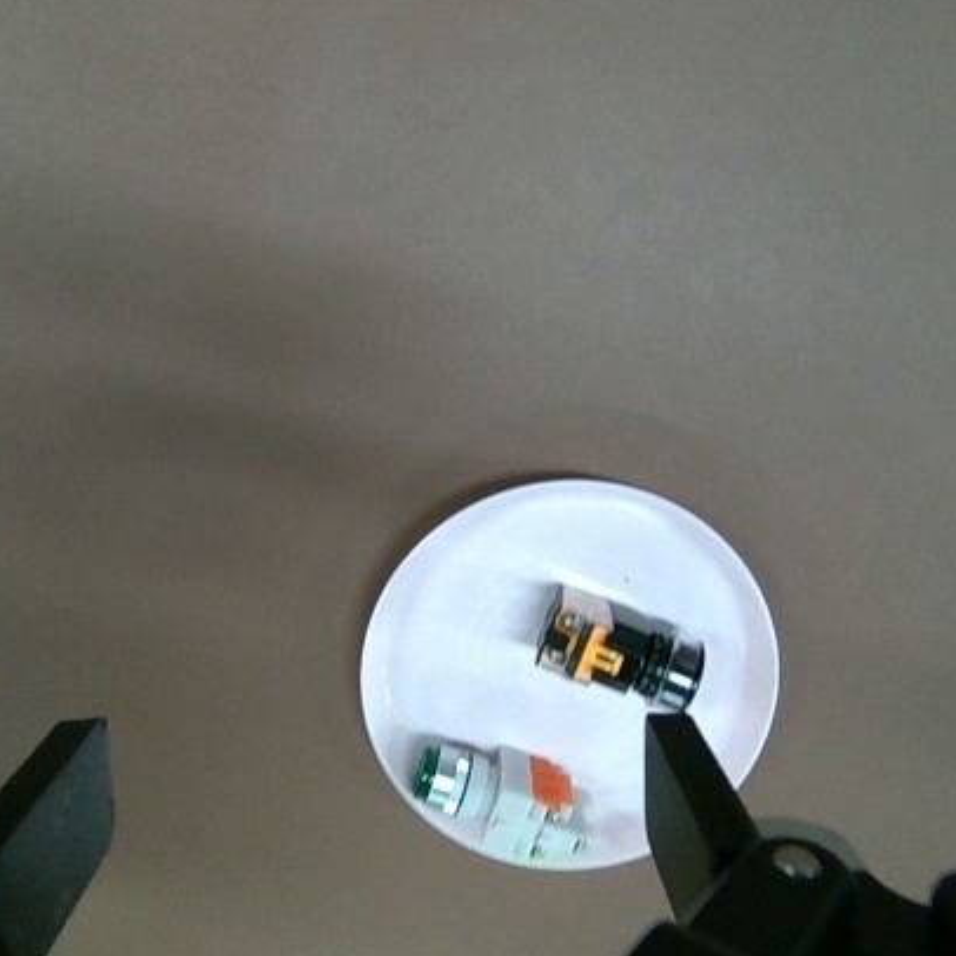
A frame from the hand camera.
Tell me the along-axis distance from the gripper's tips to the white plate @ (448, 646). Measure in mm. Roughly 244 mm
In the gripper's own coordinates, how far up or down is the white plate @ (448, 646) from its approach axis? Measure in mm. 80 mm down
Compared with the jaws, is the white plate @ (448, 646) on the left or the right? Right
